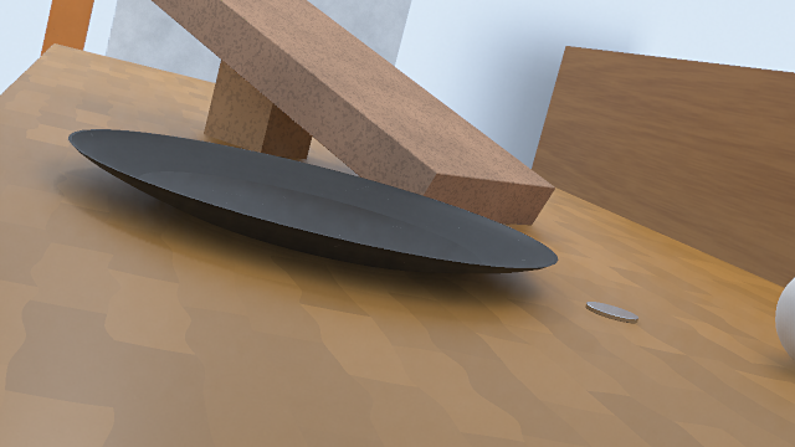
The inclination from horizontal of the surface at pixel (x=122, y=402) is 0 degrees.
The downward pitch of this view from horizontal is 8 degrees.
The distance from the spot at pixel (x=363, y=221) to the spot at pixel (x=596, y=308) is 12 cm.
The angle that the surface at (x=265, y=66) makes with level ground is 90 degrees.
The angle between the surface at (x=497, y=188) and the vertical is 17 degrees.
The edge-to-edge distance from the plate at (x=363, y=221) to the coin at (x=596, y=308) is 2 cm.
